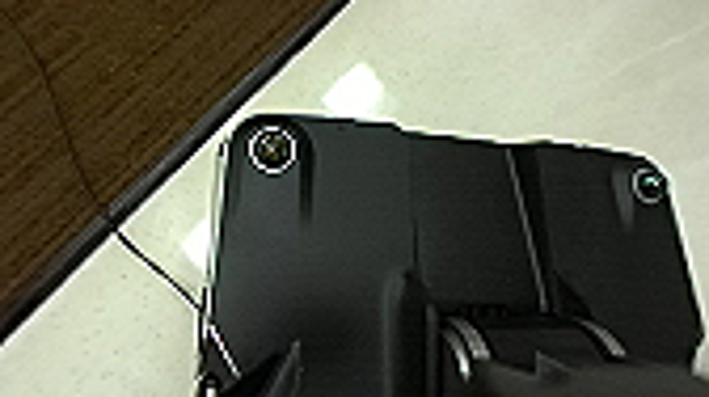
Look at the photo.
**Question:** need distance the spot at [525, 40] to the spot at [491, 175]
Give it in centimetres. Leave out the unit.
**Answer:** 66.2

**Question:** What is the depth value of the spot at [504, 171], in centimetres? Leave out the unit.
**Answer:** 51.6

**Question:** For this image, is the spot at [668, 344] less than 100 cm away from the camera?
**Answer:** Yes

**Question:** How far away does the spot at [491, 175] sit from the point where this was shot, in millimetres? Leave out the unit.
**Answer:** 505

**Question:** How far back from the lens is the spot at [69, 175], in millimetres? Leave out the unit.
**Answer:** 649

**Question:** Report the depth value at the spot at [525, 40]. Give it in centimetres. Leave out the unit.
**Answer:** 98.4

